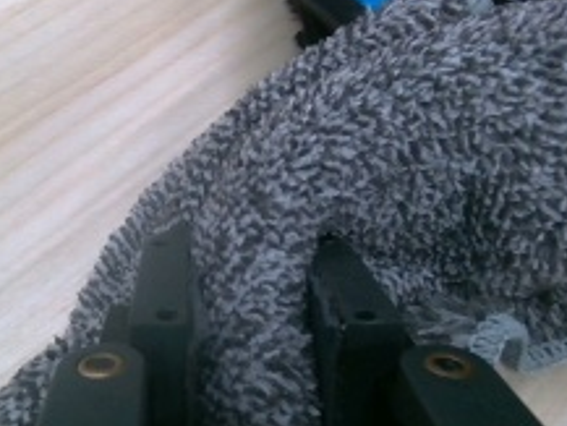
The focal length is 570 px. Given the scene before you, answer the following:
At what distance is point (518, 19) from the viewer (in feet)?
0.291

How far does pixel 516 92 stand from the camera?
0.085m

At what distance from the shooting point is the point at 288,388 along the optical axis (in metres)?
0.071

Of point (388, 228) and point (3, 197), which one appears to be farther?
point (3, 197)

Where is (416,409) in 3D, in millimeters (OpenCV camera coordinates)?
(14, 21, 63)

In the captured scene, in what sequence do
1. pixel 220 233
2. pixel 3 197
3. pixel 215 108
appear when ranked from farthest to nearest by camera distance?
pixel 215 108 → pixel 3 197 → pixel 220 233

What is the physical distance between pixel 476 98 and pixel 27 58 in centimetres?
10.7

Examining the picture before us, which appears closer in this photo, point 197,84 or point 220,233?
point 220,233

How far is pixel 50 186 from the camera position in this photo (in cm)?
12.7

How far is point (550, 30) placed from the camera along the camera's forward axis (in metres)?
0.087

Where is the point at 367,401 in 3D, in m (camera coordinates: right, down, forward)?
(0.010, 0.023, 0.070)

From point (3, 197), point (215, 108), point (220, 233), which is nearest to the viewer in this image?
point (220, 233)

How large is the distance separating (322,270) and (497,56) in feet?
0.128

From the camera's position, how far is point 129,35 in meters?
0.146

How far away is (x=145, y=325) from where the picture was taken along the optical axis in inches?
2.64

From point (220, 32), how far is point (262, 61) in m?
0.014

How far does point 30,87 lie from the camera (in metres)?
0.135

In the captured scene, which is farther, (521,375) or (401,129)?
(521,375)

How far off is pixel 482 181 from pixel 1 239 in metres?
0.098

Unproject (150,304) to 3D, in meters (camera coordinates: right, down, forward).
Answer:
(-0.017, 0.012, 0.071)

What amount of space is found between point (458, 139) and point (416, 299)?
0.084ft

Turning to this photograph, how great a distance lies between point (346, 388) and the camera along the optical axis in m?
0.069
